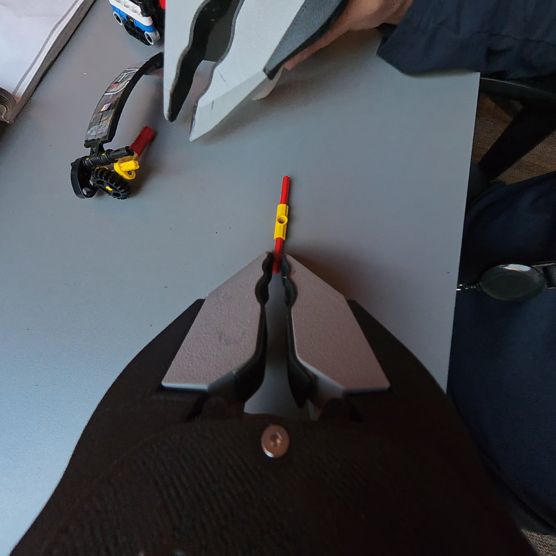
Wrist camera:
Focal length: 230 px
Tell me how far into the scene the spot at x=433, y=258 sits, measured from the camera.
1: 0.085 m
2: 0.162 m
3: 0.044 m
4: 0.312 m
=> 2
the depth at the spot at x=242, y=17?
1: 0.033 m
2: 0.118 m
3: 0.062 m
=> 2
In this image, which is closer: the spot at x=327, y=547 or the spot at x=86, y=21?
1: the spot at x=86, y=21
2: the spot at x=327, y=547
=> 2
